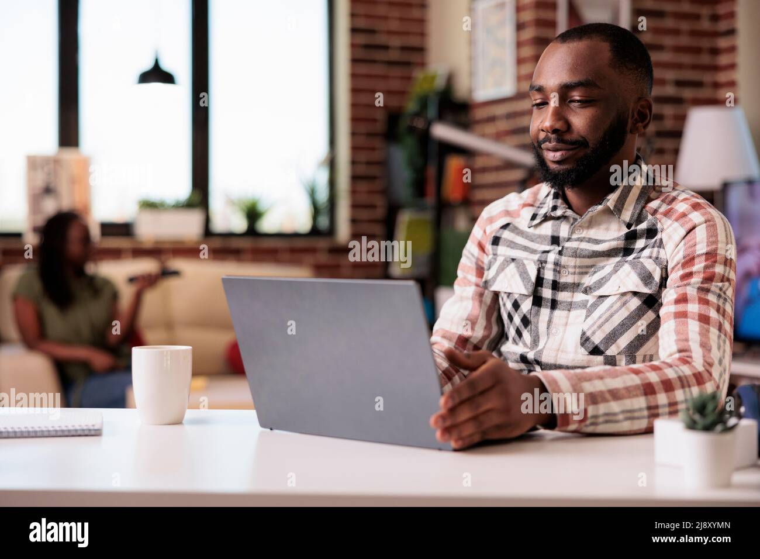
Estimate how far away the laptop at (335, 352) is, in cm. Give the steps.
Edge pixels: (222, 279), (450, 449)
True size: about 35.0 cm
Apparent size = sqrt((450 - 222)^2 + (449 - 279)^2) = 284 px
Focal length: about 920 px
Distance from the camera = focal length * true size / apparent size = 920 * 35.0 / 284 = 113.4 cm
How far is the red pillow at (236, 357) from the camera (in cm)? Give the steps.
Edge pixels: (232, 341), (240, 374)
True size: about 16.2 cm
Apparent size = sqrt((240 - 232)^2 + (374 - 341)^2) = 34 px
Distance from the camera = focal length * true size / apparent size = 920 * 16.2 / 34 = 438.4 cm
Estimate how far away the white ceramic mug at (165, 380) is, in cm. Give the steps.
Edge pixels: (162, 345), (162, 425)
True size: about 11.4 cm
Apparent size = 425 - 345 = 80 px
Distance from the camera = focal length * true size / apparent size = 920 * 11.4 / 80 = 131.1 cm
